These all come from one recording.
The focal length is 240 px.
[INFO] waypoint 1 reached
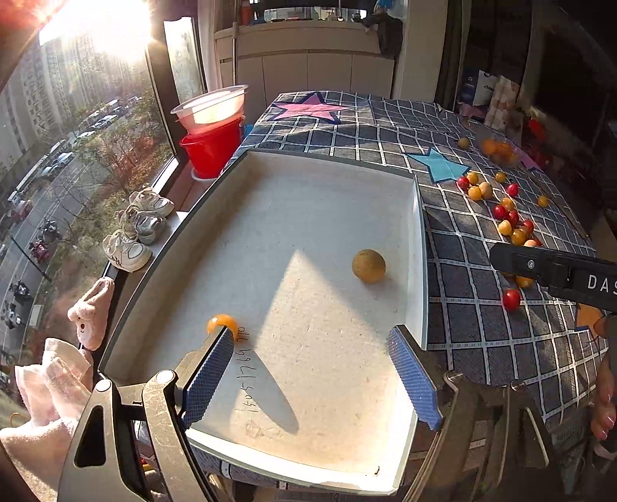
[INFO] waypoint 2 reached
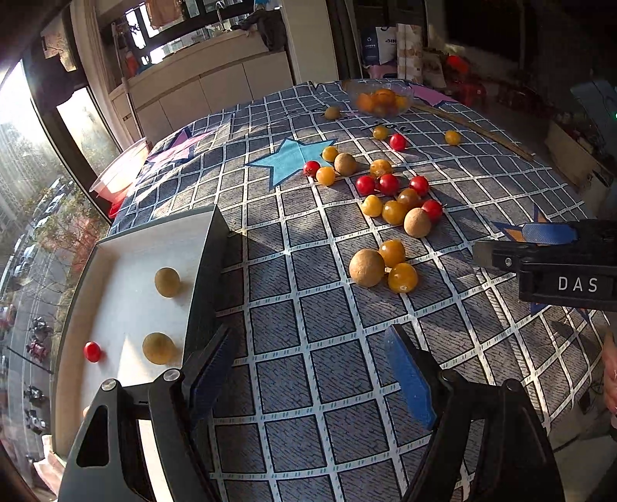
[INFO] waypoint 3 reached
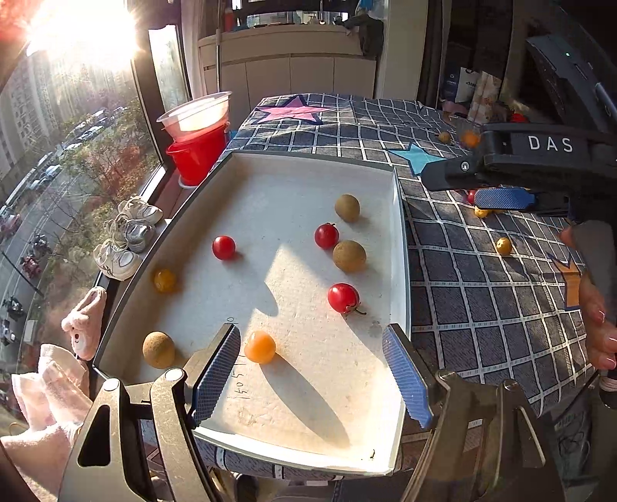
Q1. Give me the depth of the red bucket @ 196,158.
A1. approximately 985 mm

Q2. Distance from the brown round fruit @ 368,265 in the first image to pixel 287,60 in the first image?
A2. approximately 1604 mm

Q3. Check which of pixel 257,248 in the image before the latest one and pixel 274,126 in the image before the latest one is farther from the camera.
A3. pixel 274,126 in the image before the latest one

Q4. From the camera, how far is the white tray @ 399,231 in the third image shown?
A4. approximately 203 mm

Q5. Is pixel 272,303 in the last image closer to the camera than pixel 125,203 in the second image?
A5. yep

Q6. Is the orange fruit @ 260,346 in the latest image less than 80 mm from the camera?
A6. nope

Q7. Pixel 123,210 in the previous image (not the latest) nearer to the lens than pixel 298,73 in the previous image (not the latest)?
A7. yep

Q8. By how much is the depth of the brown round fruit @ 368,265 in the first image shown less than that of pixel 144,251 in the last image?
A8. 505 mm

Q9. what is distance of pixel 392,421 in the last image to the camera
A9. approximately 112 mm

